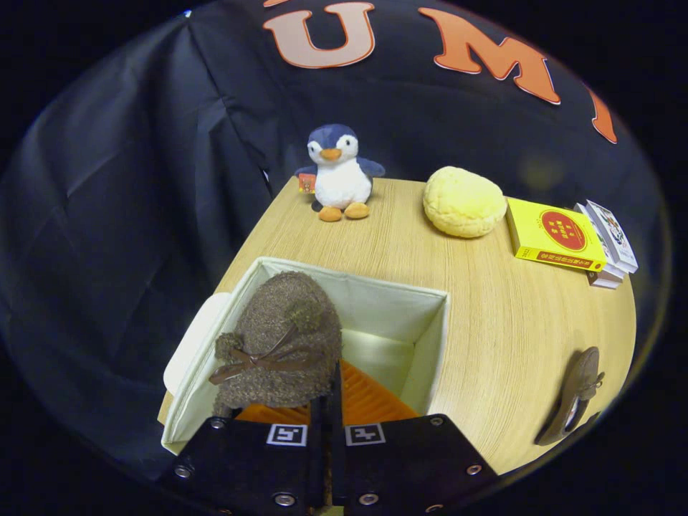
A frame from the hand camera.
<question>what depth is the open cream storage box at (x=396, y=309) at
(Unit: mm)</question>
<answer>218 mm</answer>
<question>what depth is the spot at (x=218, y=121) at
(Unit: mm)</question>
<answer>572 mm</answer>
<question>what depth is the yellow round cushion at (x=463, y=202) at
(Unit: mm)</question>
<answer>373 mm</answer>
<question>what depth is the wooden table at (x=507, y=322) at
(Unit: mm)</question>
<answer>311 mm</answer>
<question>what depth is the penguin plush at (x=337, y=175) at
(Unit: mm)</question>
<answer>444 mm</answer>
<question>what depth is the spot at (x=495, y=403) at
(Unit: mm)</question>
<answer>226 mm</answer>
